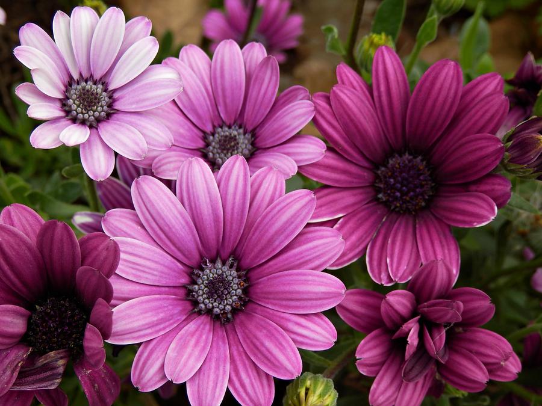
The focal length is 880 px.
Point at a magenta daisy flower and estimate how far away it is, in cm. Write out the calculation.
Location: (408, 163)
Edge pixels: (373, 279), (440, 61)
Size in pixels = √((440 − 373)² + (279 − 61)²) = 228 px
Physical size ≈ 5.8 cm
Depth = focal length × physical size ÷ size in pixels = 880 × 5.8 ÷ 228 = 22.4 cm
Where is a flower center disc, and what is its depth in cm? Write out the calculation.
Location: (218, 289)
Edge pixels: (215, 261), (223, 323)
Size in pixels = √((223 − 215)² + (323 − 261)²) = 63 px
Physical size ≈ 1.5 cm
Depth = focal length × physical size ÷ size in pixels = 880 × 1.5 ÷ 63 = 21.0 cm
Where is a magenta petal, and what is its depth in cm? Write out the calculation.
Location: (390, 94)
Edge pixels: (385, 46), (396, 150)
Size in pixels = √((396 − 385)² + (150 − 46)²) = 105 px
Physical size ≈ 2.7 cm
Depth = focal length × physical size ÷ size in pixels = 880 × 2.7 ÷ 105 = 22.6 cm
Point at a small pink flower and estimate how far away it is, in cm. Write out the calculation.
Location: (96, 86)
Edge pixels: (53, 19), (143, 157)
Size in pixels = √((143 − 53)² + (157 − 19)²) = 165 px
Physical size ≈ 4.0 cm
Depth = focal length × physical size ÷ size in pixels = 880 × 4.0 ÷ 165 = 21.3 cm
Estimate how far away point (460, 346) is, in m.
0.21
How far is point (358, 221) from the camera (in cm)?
22.4
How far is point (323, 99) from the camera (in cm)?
22.2
